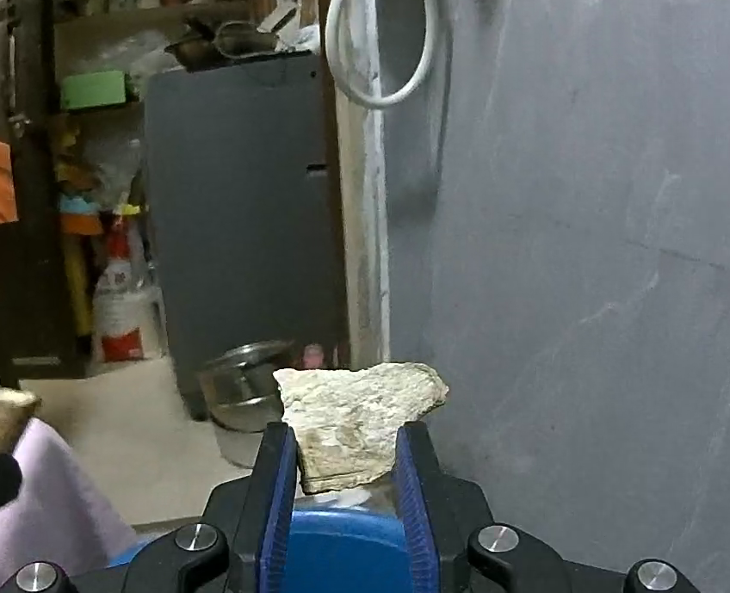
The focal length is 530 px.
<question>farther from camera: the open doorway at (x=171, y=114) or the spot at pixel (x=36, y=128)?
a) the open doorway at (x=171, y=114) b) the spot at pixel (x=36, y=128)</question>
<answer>b</answer>
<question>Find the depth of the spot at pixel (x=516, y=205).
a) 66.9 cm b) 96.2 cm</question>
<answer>a</answer>
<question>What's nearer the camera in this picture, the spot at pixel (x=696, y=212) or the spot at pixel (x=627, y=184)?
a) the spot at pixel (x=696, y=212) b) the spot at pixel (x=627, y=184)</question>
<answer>a</answer>
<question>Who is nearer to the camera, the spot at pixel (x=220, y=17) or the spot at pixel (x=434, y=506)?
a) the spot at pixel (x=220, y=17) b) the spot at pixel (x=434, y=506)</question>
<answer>b</answer>
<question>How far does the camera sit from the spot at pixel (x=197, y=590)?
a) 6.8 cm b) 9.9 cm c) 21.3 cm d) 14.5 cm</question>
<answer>a</answer>
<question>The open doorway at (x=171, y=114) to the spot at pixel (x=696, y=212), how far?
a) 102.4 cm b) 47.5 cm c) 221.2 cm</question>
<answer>a</answer>
